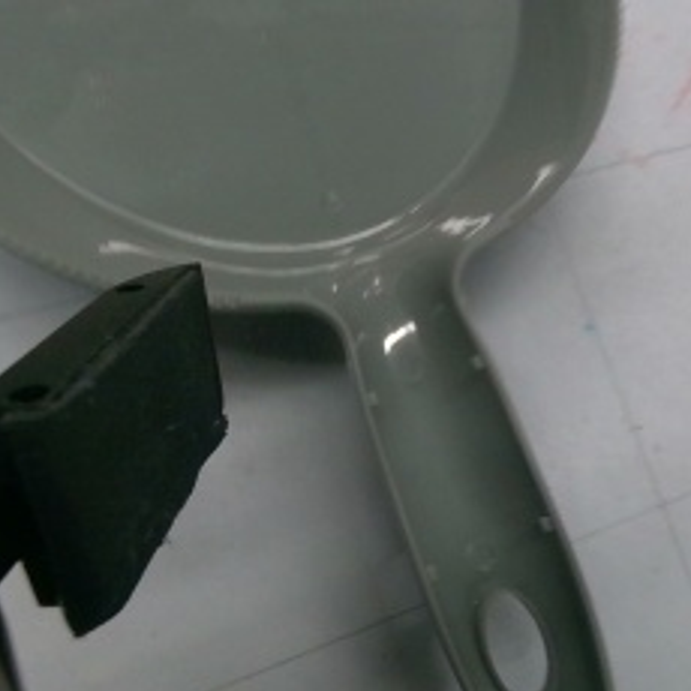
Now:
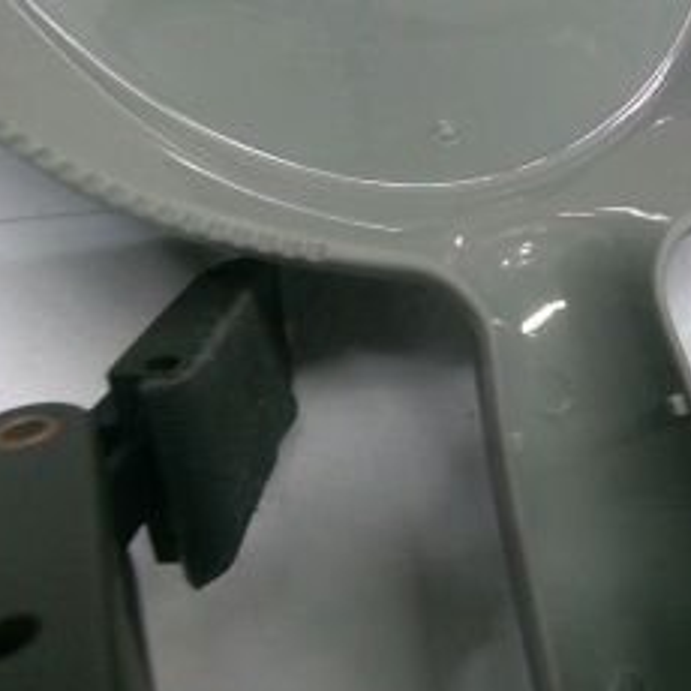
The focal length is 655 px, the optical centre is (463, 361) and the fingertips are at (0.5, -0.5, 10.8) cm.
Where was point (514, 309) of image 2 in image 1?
[372, 326]
